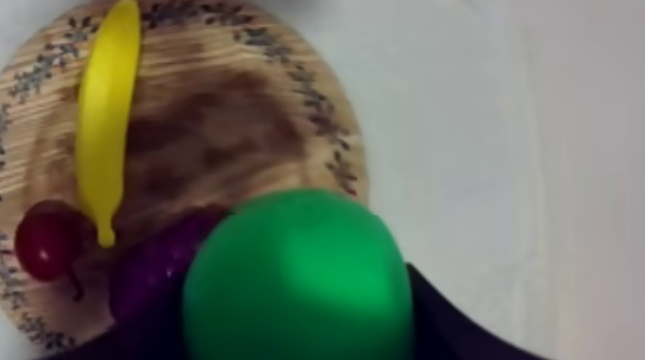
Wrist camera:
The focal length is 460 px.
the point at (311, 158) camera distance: 36 centimetres
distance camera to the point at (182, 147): 33 centimetres
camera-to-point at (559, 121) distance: 45 centimetres
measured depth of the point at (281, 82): 34 centimetres
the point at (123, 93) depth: 28 centimetres
